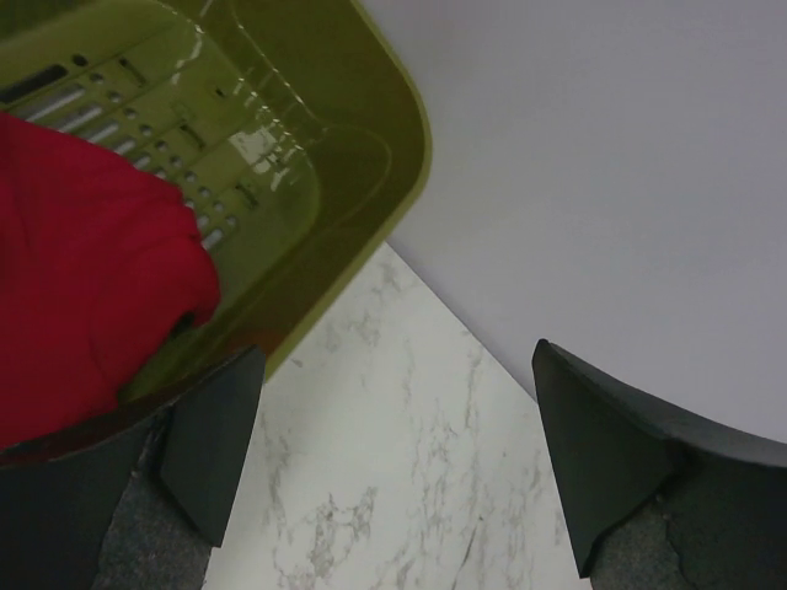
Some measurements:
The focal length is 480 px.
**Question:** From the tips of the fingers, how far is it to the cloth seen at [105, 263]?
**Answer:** 26.6 cm from the fingertips.

